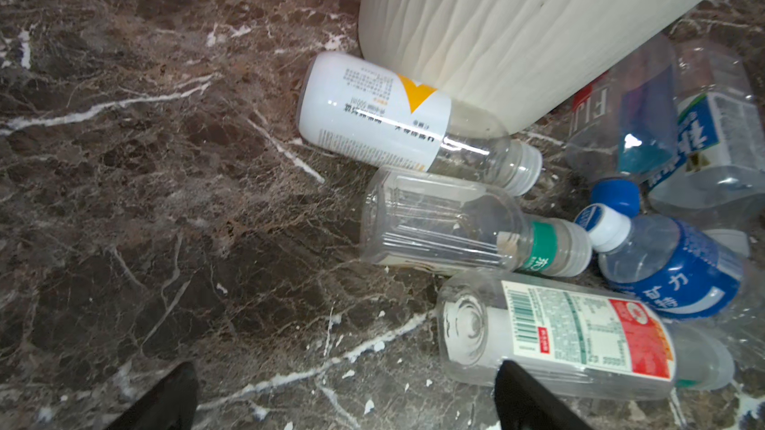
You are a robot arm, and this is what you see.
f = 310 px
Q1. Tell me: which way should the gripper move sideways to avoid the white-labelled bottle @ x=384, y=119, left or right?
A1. left

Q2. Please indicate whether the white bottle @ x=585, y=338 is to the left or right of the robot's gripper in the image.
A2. right

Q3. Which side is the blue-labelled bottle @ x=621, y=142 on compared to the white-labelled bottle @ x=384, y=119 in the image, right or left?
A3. right

